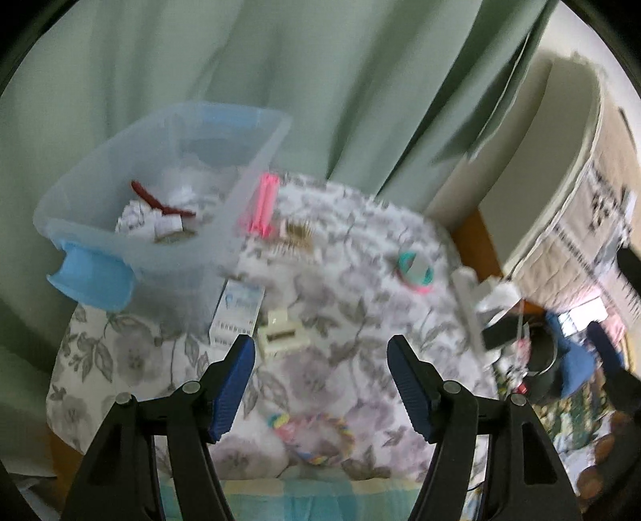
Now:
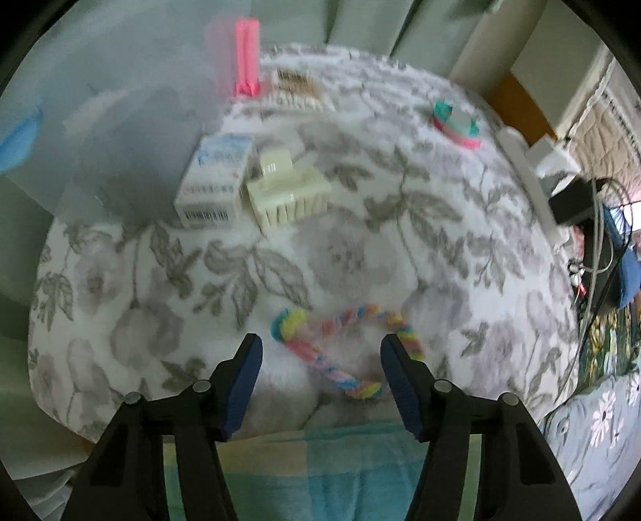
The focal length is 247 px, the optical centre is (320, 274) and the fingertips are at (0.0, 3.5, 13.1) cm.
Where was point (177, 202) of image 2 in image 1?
[211, 330]
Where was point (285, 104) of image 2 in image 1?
[286, 255]
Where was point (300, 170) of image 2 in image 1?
[291, 324]
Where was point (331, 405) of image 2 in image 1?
[296, 466]
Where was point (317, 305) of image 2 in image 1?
[293, 409]
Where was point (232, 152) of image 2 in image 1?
[249, 302]
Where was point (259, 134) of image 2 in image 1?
[265, 278]
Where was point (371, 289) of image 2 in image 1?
[327, 403]
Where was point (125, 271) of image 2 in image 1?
[163, 362]
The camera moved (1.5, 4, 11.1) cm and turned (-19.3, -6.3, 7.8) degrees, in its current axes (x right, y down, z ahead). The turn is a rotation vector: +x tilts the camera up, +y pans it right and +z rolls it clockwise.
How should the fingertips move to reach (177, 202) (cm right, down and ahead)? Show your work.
Match in image 1: (211, 330)
Lens distortion: too large to triangulate
Estimated depth ≈ 14.2 cm
Right of the camera ≈ -9.8 cm
Down from the camera ≈ -4.9 cm
From the fingertips = (right, down, depth) - fingertips = (-9.8, -4.9, 14.2) - (0.0, 3.5, 13.1) = (-9.8, -8.4, 1.1) cm
If I closed now, would that point be between the fingertips? no
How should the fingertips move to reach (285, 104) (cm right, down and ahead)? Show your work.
Match in image 1: (286, 255)
Lens distortion: too large to triangulate
Estimated depth ≈ 20.5 cm
Right of the camera ≈ -3.6 cm
Down from the camera ≈ -17.2 cm
From the fingertips = (right, down, depth) - fingertips = (-3.6, -17.2, 20.5) - (0.0, 3.5, 13.1) = (-3.6, -20.7, 7.4) cm
If I closed now, would that point be between the fingertips? no
